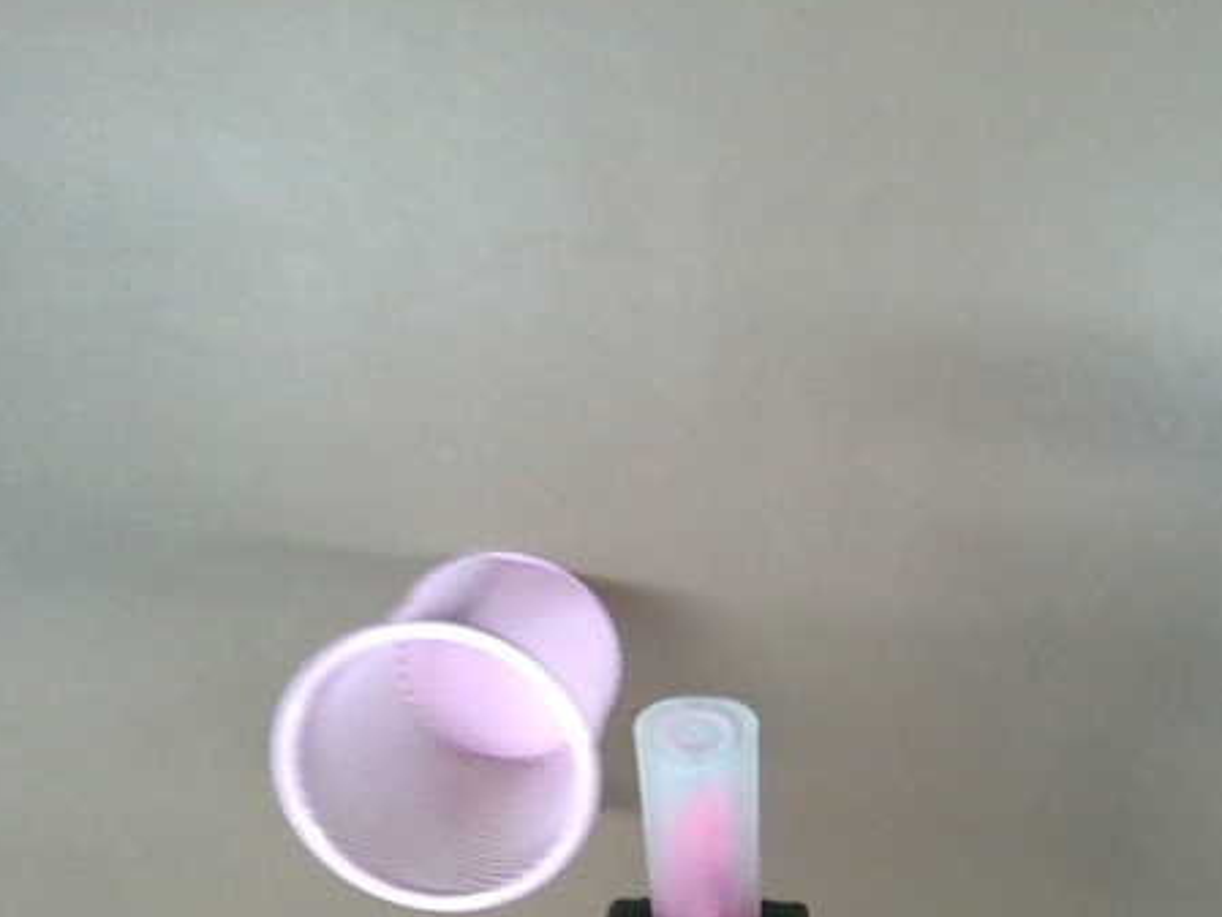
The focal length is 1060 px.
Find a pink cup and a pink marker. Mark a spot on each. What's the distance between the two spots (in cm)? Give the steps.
Pink cup: pixel (439, 733), depth ≈ 38.8 cm
Pink marker: pixel (692, 738), depth ≈ 13.5 cm
Offset across the image ≈ 11.5 cm
Depth offset = 38.8 - 13.5 = 25.3 cm
Total distance = sqrt(offset across the image^2 + depth offset^2) = sqrt(11.5^2 + 25.3^2) = 27.8 cm
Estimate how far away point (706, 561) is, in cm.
38.0
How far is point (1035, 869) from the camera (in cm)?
41.9
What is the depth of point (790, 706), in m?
0.40
